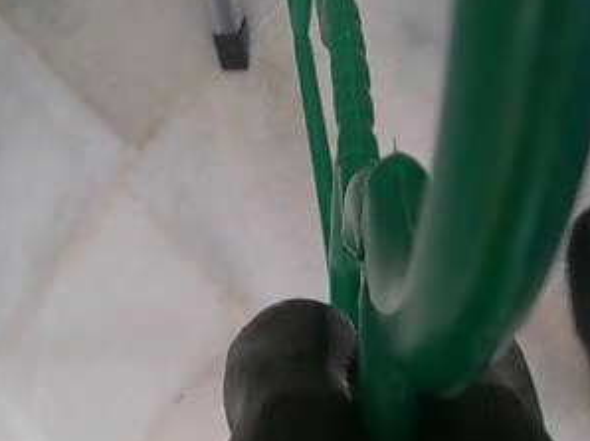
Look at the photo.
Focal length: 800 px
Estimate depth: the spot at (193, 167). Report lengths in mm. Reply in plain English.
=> The spot at (193, 167) lies at roughly 645 millimeters from the camera.
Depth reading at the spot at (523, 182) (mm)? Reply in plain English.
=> In camera coordinates, the spot at (523, 182) has a depth of 84 millimeters.
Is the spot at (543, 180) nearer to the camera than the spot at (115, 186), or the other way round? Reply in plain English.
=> Out of the spot at (115, 186) and the spot at (543, 180), closest to the camera is the spot at (543, 180).
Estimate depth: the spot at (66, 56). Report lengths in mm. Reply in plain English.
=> The spot at (66, 56) is at a depth of 665 millimeters.
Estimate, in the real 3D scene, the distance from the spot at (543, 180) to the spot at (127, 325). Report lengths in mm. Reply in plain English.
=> The distance separating the spot at (543, 180) and the spot at (127, 325) is roughly 597 millimeters.
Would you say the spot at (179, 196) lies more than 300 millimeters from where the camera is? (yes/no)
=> yes
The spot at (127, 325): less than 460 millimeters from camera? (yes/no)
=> no
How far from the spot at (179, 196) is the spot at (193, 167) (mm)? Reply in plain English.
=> The spot at (193, 167) and the spot at (179, 196) sit about 26 millimeters from each other.
